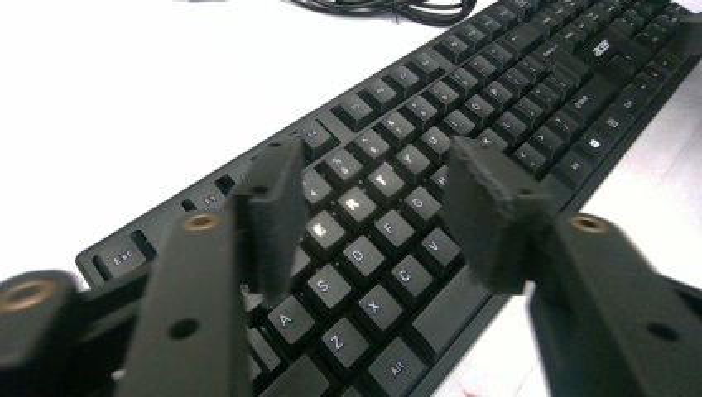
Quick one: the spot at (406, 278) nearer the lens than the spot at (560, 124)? Yes.
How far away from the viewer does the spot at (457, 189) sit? 103 millimeters.
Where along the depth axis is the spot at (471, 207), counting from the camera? 95 millimeters.
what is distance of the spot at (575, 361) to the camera 61 millimeters.
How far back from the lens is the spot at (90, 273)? 135 millimeters.
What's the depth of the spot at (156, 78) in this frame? 204 millimeters.
